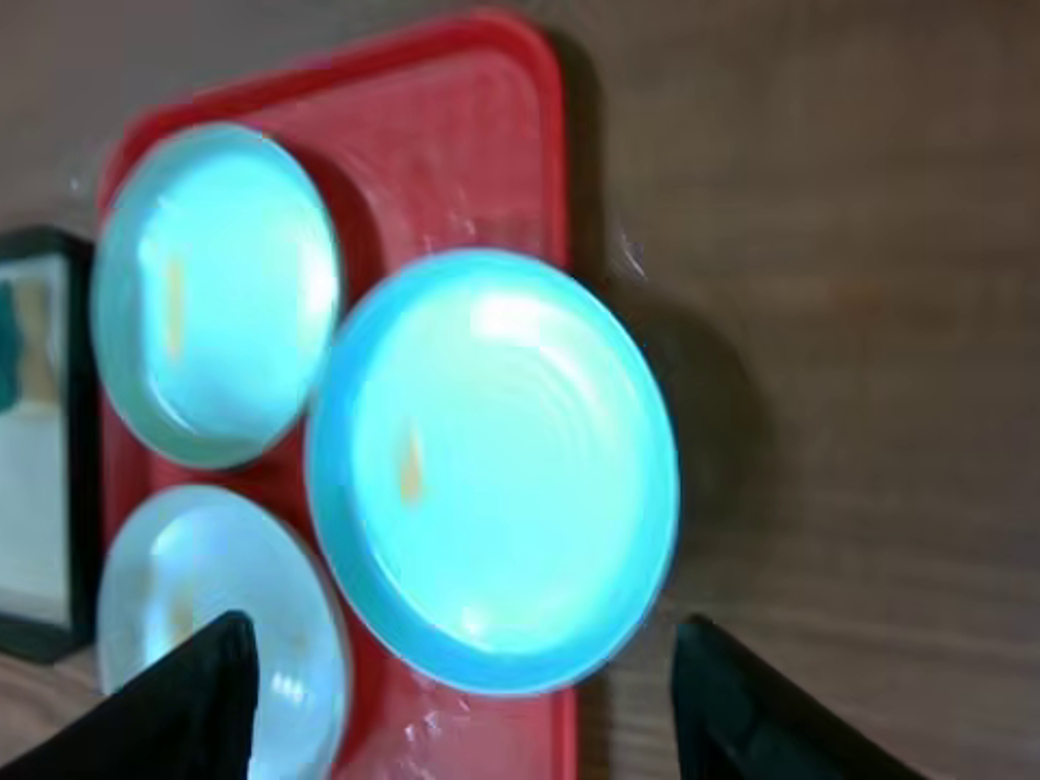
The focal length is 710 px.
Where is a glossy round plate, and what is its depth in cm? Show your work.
Pixel: (492, 453)
Edges: (438, 256), (546, 689)
Apparent size = √((546 − 438)² + (689 − 256)²) = 446 px
Physical size ≈ 18.5 cm
Distance = focal length × physical size / apparent size = 710 × 18.5 / 446 = 29.5 cm
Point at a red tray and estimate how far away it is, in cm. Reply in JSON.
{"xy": [414, 120], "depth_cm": 34.1}
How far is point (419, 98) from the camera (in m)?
0.340
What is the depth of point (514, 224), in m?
0.317
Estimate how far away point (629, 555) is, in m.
0.279
